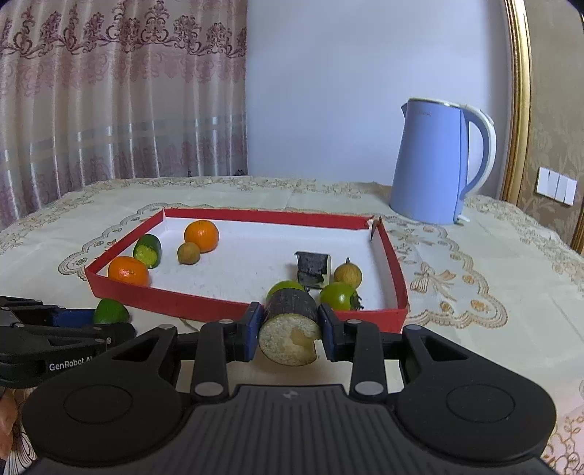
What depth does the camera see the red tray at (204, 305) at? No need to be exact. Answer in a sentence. Relative to the camera, the red tray at (204, 305) sits at a depth of 21 cm.
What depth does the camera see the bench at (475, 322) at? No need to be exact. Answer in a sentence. Relative to the camera, the bench at (475, 322) sits at a depth of 22 cm.
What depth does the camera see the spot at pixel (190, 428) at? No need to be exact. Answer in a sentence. Relative to the camera, the spot at pixel (190, 428) sits at a depth of 4 cm.
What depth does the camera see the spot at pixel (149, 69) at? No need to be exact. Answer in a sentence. Relative to the camera, the spot at pixel (149, 69) sits at a depth of 81 cm.
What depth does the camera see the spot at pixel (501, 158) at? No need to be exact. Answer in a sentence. Relative to the camera, the spot at pixel (501, 158) sits at a depth of 73 cm.
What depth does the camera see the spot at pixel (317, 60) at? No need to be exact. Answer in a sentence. Relative to the camera, the spot at pixel (317, 60) sits at a depth of 101 cm.
